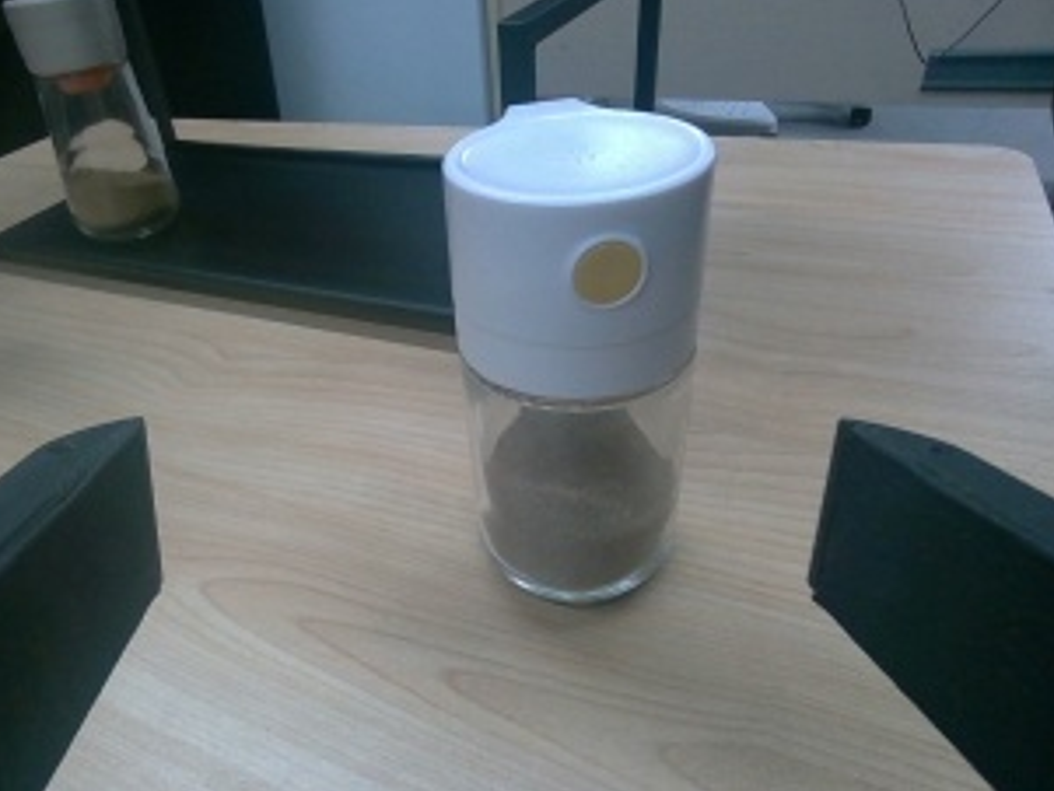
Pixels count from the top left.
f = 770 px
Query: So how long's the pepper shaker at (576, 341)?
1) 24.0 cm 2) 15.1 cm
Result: 2
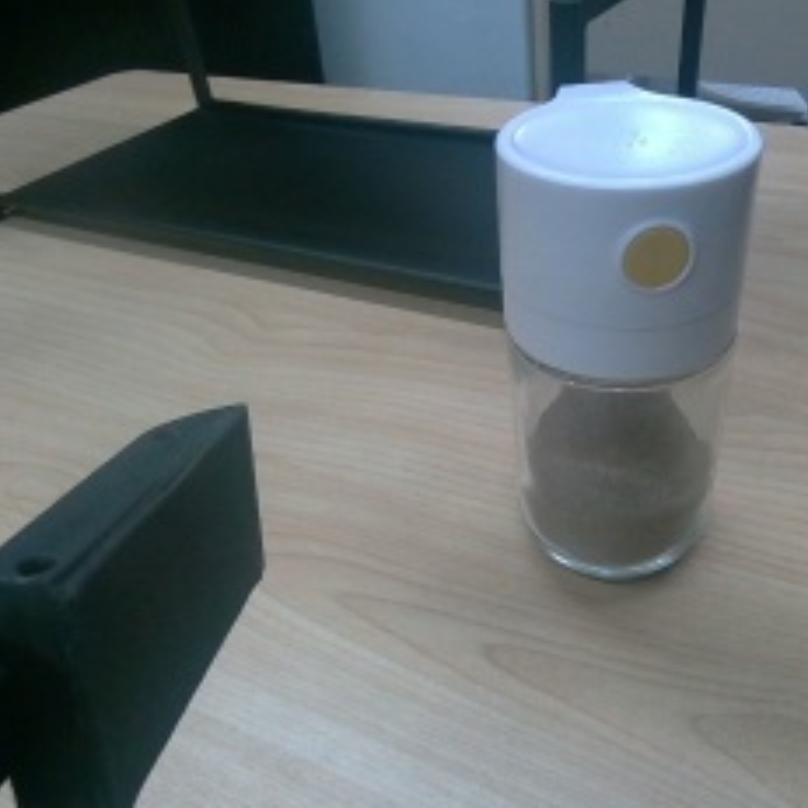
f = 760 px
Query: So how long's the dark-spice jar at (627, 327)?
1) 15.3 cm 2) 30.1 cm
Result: 1
